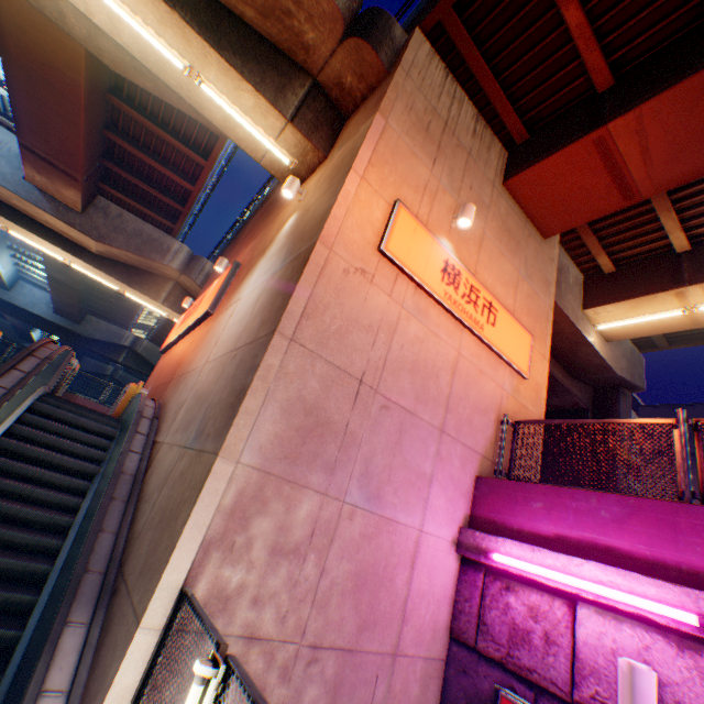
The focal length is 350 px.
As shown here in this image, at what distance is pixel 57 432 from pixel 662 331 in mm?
15890

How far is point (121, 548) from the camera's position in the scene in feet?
13.7

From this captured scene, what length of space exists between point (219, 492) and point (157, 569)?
0.84 m

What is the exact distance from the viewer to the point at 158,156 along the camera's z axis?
13523 mm

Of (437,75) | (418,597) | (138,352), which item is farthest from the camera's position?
(138,352)

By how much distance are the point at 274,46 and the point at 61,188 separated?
12453 mm

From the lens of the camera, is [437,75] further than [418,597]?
Yes

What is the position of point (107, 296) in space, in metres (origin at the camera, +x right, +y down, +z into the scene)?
(-19.59, -4.45, 28.17)

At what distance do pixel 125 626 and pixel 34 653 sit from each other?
82 cm

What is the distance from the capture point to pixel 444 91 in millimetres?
7555

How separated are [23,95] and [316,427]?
46.7ft

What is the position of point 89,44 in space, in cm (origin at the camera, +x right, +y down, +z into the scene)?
(-571, -669, 766)

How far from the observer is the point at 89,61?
359 inches

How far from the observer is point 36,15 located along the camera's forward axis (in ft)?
27.3

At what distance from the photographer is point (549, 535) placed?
4.81 m

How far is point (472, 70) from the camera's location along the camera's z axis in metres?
7.86

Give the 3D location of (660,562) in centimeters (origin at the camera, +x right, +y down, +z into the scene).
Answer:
(341, 233, 389)

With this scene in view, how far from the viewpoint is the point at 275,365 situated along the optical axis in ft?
13.6

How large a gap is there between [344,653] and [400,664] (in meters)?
0.99

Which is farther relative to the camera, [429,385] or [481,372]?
[481,372]

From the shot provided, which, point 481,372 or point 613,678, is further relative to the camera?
point 481,372

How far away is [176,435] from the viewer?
550cm

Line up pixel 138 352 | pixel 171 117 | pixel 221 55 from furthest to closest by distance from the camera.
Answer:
pixel 138 352, pixel 171 117, pixel 221 55
